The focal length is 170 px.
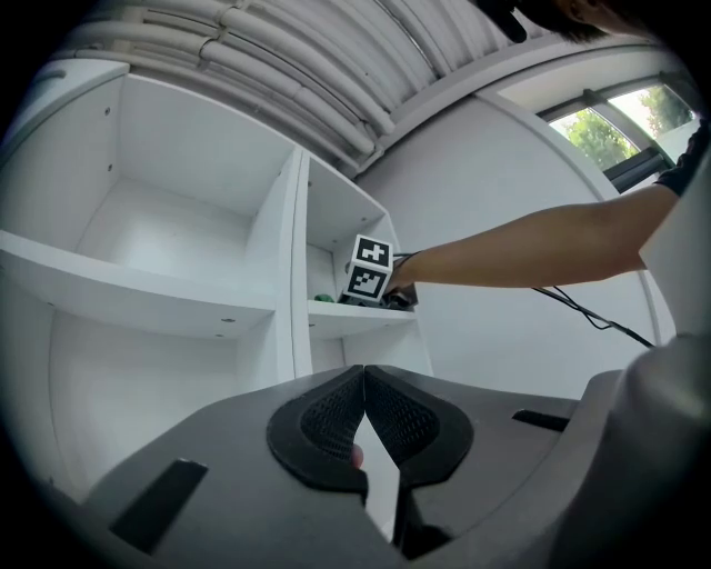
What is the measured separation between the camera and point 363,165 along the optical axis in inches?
35.32

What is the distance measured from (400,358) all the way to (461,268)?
24.6 centimetres

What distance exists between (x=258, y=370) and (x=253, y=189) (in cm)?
37.8

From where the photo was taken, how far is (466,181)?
0.669m

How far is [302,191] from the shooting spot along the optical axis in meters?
0.224

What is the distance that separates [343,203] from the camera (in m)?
0.408

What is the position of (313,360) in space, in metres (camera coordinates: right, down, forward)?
(-0.117, 0.195, 0.395)

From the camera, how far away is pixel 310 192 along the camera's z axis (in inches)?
14.06

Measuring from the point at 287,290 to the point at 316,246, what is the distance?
42.2cm

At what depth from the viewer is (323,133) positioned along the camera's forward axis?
0.832 m

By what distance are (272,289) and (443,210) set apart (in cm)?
83.1

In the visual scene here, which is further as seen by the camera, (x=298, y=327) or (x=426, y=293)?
(x=426, y=293)

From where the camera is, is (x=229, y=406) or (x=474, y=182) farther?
(x=474, y=182)

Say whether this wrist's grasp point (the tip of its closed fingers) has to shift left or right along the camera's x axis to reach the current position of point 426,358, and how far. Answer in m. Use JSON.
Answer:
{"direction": "right", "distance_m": 0.128}

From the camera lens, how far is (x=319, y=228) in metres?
0.476

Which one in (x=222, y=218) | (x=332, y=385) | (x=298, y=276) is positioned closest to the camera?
(x=332, y=385)

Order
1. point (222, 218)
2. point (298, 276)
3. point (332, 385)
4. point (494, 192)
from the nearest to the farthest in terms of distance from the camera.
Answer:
point (332, 385) < point (298, 276) < point (222, 218) < point (494, 192)

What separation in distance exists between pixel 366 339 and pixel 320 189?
387 millimetres

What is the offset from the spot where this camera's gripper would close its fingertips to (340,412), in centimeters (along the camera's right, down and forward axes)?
(-1.9, 1.6, -3.3)

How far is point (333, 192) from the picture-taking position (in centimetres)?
37.1

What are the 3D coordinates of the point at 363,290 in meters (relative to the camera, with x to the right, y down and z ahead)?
(0.006, 0.011, 0.269)

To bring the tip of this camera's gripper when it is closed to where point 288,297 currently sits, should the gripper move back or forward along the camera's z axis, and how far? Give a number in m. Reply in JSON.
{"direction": "forward", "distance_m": 0.044}

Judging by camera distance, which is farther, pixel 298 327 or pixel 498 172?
pixel 498 172

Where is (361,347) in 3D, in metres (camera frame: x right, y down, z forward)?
(0.004, 0.170, 0.432)

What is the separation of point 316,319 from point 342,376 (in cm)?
11.2

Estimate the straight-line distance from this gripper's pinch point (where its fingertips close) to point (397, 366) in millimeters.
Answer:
289

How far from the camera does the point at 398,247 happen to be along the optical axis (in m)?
0.438
